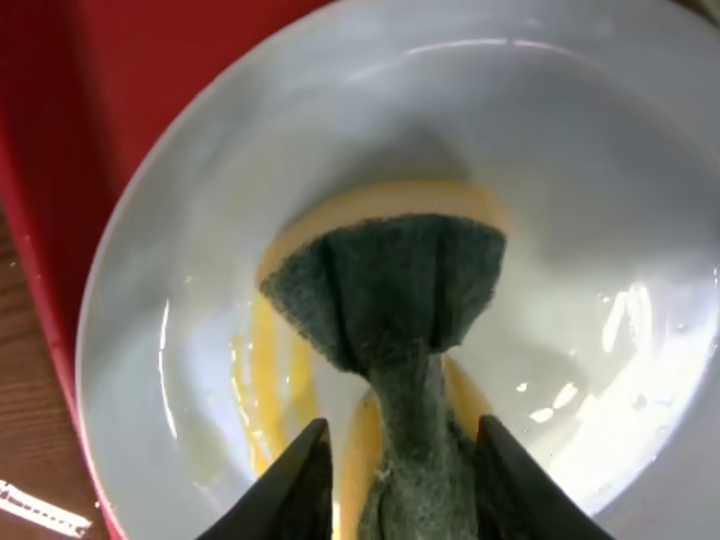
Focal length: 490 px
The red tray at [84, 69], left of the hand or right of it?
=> left
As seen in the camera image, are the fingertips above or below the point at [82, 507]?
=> above
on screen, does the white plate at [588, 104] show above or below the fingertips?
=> above
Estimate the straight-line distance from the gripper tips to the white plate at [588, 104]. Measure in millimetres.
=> 92
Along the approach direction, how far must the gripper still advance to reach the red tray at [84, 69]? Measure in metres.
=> 0.040
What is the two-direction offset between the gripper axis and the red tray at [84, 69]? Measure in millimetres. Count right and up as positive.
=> -68, 66
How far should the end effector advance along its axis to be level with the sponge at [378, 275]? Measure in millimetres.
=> 16
